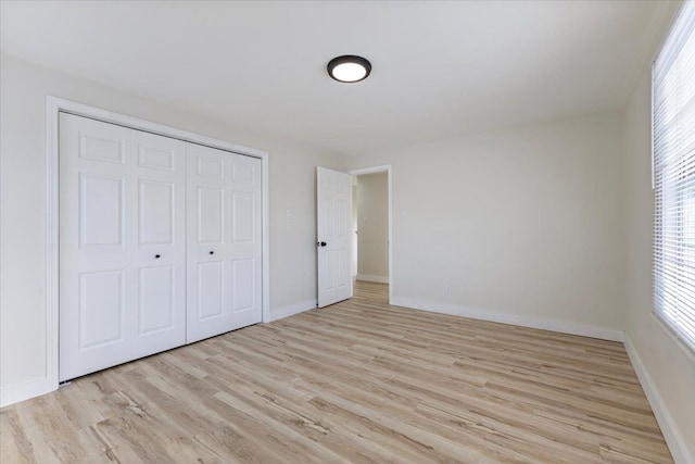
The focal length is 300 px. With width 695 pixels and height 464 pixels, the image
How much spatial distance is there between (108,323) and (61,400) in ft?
2.05

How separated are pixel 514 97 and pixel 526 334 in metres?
2.54

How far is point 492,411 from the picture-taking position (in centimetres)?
199

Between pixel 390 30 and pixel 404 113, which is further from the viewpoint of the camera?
pixel 404 113

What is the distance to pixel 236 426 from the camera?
1.87 meters

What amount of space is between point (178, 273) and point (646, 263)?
4.12m

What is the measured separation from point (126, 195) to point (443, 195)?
12.3ft

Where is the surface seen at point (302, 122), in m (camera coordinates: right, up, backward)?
(-0.53, 1.28, -3.55)

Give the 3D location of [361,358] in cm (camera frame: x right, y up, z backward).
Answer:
(13, -118, -284)

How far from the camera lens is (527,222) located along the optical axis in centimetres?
374

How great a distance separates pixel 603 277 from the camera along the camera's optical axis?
3309mm

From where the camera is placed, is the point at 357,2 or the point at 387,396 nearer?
the point at 357,2

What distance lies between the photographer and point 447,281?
432cm

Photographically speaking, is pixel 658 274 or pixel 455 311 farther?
pixel 455 311

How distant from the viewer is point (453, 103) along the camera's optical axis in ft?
10.1

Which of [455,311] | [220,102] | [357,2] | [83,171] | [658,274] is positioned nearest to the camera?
[357,2]

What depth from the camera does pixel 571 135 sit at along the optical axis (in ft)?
11.4

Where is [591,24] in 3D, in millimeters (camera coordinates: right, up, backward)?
(1506, 1281, -1878)

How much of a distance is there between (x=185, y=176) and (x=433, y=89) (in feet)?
8.57

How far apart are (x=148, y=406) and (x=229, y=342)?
119cm

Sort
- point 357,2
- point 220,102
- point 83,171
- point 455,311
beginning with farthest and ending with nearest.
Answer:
1. point 455,311
2. point 220,102
3. point 83,171
4. point 357,2

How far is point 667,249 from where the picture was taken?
185cm

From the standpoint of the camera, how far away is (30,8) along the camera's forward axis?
1.72m
